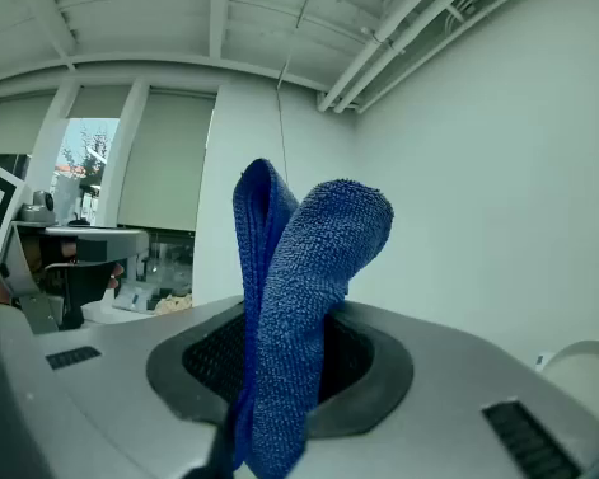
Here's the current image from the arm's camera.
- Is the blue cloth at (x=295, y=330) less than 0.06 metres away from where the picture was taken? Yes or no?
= No
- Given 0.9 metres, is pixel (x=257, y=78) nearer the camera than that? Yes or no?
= No
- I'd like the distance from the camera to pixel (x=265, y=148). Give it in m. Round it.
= 1.7
